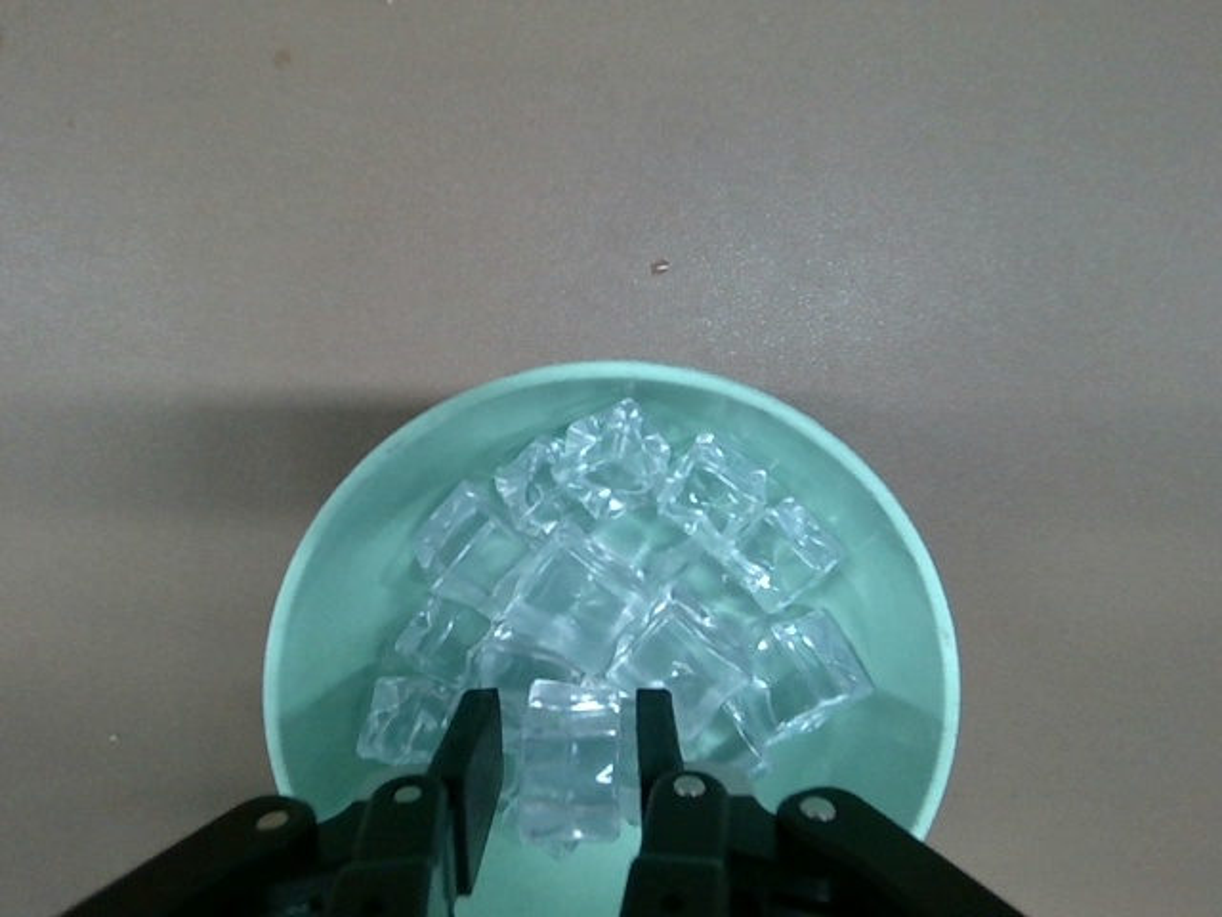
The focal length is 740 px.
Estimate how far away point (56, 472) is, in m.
0.191
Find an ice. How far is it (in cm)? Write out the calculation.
Pixel: (613, 463)
Endpoints: (580, 420), (644, 503)
Size in pixels = sqrt((644 - 580)**2 + (503 - 420)**2) = 105 px
Actual size ~ 2.4 cm
Depth = focal length * actual size / size in pixels = 740 * 2.4 / 105 = 16.9 cm
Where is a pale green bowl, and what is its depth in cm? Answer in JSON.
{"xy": [346, 600], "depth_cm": 15.7}
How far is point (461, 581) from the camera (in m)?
0.168
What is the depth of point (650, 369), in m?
0.134
